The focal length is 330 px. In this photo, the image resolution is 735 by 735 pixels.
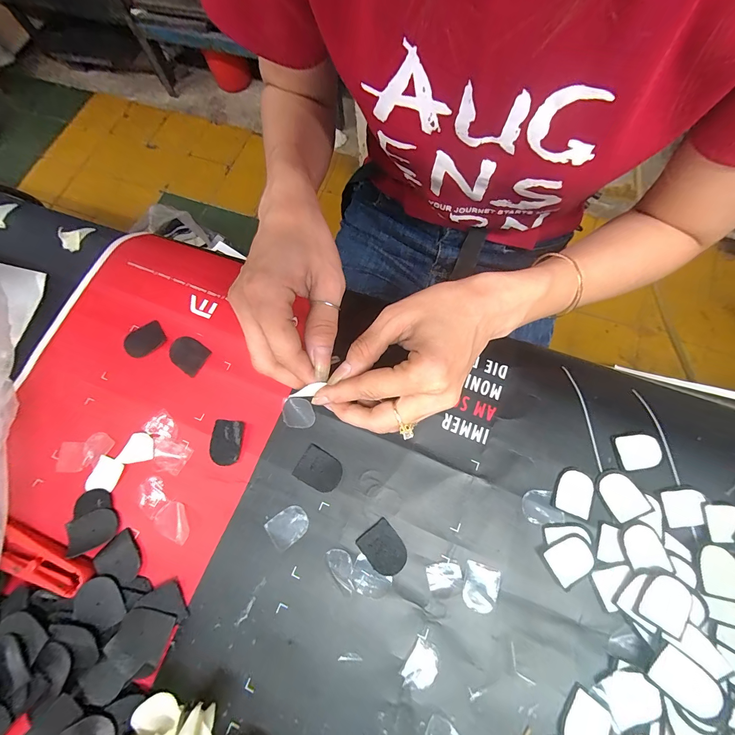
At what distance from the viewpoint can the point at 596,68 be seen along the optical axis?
17.5cm

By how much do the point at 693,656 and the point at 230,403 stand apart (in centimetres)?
35.4

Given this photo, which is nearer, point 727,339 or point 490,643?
point 490,643

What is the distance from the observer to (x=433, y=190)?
0.304 meters

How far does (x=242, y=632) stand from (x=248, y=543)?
5.4cm

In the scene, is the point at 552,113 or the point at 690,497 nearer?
the point at 552,113

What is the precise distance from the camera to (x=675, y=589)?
216 mm

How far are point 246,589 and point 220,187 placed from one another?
1.425 metres

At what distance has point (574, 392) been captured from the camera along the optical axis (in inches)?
10.63

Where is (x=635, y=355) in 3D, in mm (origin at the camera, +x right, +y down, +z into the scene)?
(817, -36, 1004)

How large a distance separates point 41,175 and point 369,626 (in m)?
1.948

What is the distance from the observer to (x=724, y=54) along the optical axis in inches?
6.39

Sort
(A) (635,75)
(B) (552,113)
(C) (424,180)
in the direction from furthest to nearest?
1. (C) (424,180)
2. (B) (552,113)
3. (A) (635,75)

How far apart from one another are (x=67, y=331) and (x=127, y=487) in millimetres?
158

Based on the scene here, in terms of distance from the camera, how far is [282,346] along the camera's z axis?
0.198 metres

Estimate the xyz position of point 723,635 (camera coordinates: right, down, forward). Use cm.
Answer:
(22.4, 16.9, 20.8)

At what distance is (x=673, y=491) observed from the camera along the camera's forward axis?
0.242 meters

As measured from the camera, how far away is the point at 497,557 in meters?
0.235

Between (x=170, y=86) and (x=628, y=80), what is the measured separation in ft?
6.098

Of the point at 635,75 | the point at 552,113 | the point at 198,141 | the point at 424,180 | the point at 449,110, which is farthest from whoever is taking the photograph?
the point at 198,141

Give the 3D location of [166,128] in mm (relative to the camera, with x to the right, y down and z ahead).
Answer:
(-828, -984, 1357)

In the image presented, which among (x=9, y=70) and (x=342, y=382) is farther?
(x=9, y=70)

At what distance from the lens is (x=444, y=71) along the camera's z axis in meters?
0.203
